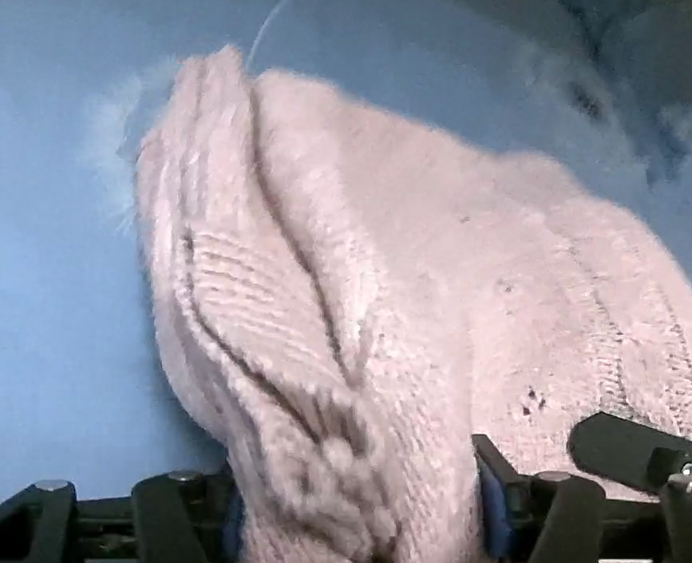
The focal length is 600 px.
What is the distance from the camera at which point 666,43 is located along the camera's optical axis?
65.2cm

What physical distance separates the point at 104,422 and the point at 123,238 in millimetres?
73

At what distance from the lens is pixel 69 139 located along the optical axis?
0.730 feet

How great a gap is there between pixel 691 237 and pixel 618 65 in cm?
24.8

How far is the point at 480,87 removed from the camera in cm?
42.7

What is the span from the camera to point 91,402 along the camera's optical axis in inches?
6.86

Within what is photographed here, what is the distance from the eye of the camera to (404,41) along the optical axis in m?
0.406

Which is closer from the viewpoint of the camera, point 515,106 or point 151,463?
point 151,463

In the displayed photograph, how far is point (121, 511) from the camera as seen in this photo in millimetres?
92

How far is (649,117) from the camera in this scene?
556mm

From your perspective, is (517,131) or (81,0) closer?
(81,0)

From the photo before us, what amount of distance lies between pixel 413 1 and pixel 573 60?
0.232m

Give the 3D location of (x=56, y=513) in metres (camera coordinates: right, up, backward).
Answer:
(-0.046, -0.036, -0.082)

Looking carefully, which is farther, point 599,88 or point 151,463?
point 599,88

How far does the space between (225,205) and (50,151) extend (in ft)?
0.364

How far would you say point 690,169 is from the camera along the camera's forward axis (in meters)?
0.514

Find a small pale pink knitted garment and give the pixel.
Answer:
[449,287]

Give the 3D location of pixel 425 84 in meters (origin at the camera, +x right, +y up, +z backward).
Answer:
(0.052, 0.132, -0.383)
